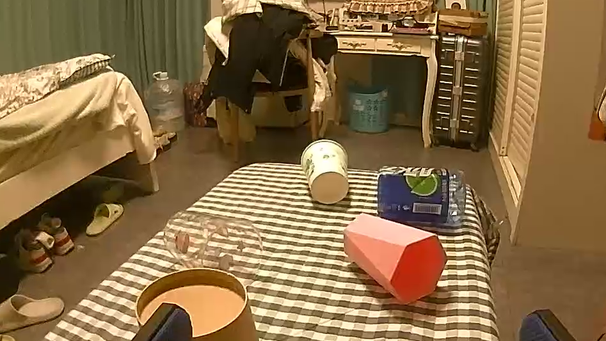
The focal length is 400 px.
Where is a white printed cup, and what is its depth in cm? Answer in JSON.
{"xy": [326, 170], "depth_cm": 53.4}
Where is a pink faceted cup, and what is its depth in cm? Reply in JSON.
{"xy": [395, 255], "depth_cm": 33.6}
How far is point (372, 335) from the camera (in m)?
0.317
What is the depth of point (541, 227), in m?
1.365
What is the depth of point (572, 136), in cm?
119.5
